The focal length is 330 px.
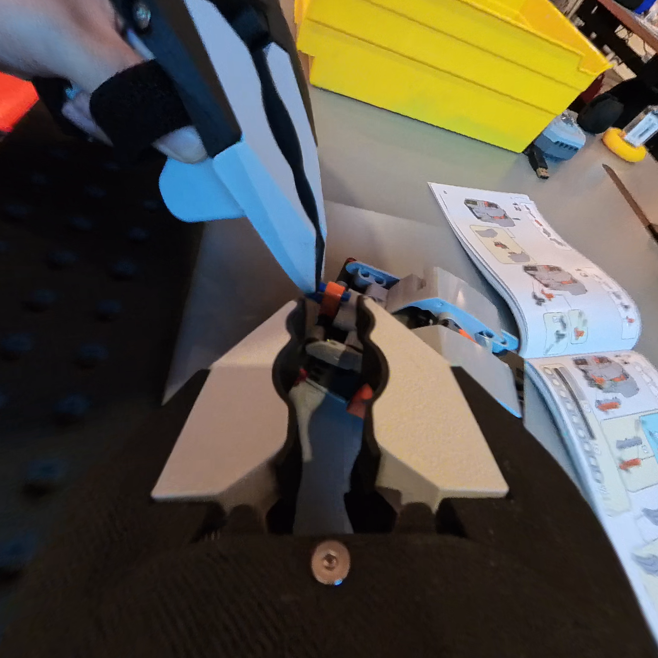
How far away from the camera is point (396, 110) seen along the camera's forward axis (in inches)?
13.87

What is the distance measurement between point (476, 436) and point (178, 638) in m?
0.063

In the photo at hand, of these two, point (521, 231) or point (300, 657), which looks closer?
point (300, 657)

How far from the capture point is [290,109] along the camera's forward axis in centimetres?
13.9

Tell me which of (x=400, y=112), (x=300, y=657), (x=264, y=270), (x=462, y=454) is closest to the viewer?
(x=300, y=657)

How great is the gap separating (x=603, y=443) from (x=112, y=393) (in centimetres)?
26.6

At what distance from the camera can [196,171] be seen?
0.133m

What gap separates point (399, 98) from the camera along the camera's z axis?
0.342 meters

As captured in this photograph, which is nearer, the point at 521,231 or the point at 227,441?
the point at 227,441

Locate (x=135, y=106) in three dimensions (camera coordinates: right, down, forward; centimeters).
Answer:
(-6.4, -7.4, 11.2)

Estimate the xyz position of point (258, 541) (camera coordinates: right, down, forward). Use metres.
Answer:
(-0.011, 0.034, 0.053)

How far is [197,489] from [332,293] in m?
0.100

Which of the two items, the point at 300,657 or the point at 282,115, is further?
the point at 282,115

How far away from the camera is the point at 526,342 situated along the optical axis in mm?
221

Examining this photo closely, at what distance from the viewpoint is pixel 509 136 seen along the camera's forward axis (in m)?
0.380

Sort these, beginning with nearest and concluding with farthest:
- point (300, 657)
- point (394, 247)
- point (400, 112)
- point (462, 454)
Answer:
point (300, 657) → point (462, 454) → point (394, 247) → point (400, 112)

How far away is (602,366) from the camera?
0.238 m

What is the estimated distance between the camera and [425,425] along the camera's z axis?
77 mm

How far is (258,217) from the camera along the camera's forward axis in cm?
12.5

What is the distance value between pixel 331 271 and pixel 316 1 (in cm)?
23.5

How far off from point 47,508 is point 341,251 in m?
0.191

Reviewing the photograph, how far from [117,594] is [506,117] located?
0.468 metres

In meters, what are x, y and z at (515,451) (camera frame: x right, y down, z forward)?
(0.040, 0.026, 0.070)
